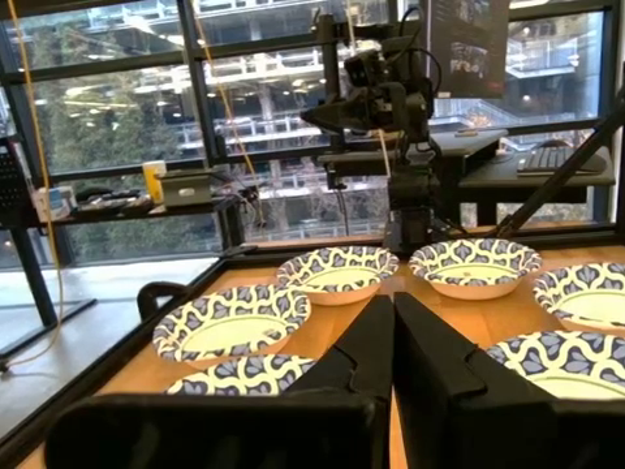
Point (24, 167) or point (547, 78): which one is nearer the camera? Point (24, 167).
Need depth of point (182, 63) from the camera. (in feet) 10.7 feet.
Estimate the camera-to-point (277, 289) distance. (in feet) 2.0 feet.
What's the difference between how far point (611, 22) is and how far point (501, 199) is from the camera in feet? 5.5 feet.
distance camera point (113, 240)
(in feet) 11.5 feet.
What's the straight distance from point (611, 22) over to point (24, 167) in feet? 12.1 feet.
